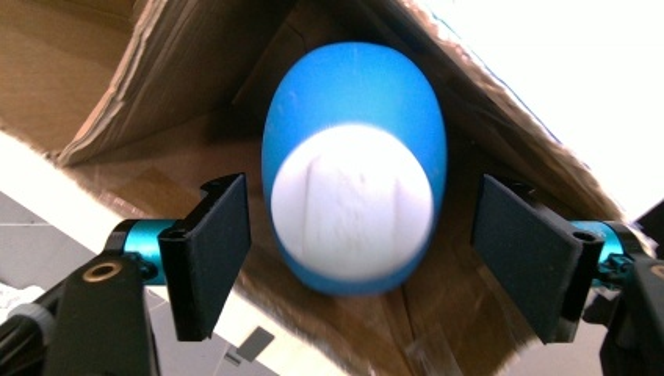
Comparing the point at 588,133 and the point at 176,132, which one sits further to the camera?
the point at 588,133

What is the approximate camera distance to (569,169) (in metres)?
0.10

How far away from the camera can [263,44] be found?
0.22m

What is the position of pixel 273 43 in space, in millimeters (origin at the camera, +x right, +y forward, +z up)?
(-40, 232, 99)

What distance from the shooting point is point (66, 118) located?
0.11 m

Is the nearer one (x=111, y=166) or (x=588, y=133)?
(x=111, y=166)

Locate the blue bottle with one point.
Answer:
[354, 204]

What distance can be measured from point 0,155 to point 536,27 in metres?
0.42

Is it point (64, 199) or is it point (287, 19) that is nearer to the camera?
point (287, 19)

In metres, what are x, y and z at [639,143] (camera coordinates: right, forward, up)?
(0.226, 0.248, 0.033)

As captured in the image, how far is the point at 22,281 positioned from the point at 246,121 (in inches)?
10.78

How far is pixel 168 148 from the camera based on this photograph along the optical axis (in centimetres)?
14.1

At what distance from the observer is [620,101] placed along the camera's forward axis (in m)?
0.24

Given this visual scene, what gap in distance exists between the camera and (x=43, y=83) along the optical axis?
11.6 centimetres

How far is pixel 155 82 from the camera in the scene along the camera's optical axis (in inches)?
4.23

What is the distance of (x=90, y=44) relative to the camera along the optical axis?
0.17m

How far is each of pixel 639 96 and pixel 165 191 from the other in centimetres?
30.6
